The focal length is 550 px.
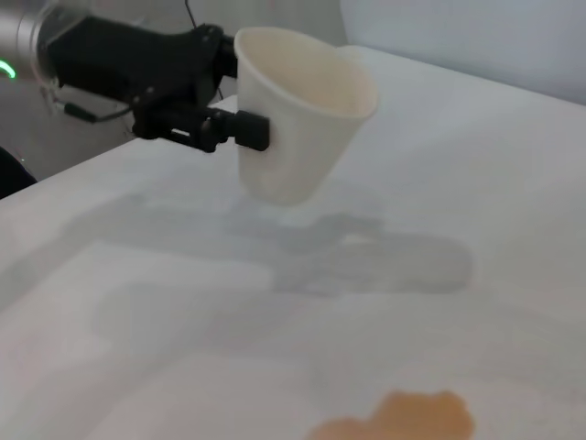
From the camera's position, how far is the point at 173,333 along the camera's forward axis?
0.407 metres

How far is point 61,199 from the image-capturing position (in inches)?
25.10

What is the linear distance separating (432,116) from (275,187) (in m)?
0.284

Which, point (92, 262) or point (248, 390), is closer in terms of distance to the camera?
point (248, 390)

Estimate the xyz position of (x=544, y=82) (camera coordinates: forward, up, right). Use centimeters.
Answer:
(56.9, 14.1, 24.9)

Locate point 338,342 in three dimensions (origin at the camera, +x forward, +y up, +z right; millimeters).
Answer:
(362, -79, 25)

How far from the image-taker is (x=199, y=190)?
57.7 cm

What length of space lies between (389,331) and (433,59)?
17.57 inches

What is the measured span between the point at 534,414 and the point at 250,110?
227 mm

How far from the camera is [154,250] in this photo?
504mm

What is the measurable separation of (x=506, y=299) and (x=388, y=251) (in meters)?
0.096

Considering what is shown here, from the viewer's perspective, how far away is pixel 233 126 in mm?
326

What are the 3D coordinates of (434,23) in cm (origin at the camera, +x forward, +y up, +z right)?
(66.5, 23.6, 16.1)

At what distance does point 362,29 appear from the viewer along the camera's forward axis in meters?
0.799

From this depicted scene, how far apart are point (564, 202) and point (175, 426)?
319 millimetres

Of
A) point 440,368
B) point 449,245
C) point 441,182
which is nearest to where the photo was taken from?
point 440,368

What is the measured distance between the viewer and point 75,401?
37.5cm

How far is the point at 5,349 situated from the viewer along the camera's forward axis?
1.441 ft

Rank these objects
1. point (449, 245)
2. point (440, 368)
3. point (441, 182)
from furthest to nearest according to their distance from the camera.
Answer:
point (441, 182) > point (449, 245) > point (440, 368)

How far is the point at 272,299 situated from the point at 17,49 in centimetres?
23.2

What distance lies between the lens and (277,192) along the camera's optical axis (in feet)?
1.199

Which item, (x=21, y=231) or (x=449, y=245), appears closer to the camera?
(x=449, y=245)
